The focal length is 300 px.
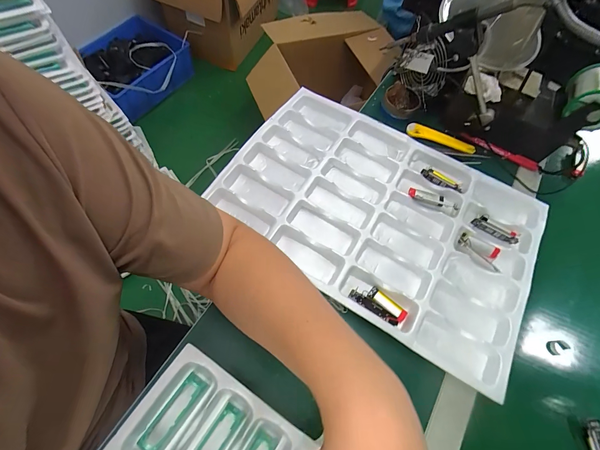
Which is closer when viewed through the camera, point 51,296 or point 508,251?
point 51,296

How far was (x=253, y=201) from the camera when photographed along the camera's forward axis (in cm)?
44.6

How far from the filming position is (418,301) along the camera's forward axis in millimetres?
393

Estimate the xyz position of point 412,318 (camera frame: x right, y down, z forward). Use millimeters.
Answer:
(147, 122, 386)

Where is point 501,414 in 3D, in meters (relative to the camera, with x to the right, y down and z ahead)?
(0.319, 0.300, 0.470)

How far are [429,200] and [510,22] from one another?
0.28 m

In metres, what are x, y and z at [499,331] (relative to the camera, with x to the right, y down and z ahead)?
(0.259, 0.138, 0.386)

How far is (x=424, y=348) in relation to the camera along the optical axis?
0.37 meters

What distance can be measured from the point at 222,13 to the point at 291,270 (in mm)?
1812

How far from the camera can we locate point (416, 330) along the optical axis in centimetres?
37.7

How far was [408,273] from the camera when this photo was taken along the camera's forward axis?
0.42m

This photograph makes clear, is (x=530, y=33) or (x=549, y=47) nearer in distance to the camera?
(x=530, y=33)

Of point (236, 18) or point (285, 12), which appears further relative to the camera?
point (285, 12)

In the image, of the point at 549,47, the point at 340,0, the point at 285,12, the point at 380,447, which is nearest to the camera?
the point at 380,447

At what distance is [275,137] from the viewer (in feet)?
1.66

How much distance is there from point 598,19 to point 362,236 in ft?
2.37

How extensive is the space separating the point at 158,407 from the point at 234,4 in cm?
179.4

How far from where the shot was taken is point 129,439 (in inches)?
12.15

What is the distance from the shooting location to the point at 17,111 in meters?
0.16

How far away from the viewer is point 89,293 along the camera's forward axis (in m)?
0.22

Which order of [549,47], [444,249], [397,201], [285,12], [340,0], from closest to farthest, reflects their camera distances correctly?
[444,249], [397,201], [549,47], [285,12], [340,0]

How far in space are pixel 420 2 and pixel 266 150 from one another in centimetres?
63.7

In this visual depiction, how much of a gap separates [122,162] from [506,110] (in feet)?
1.86
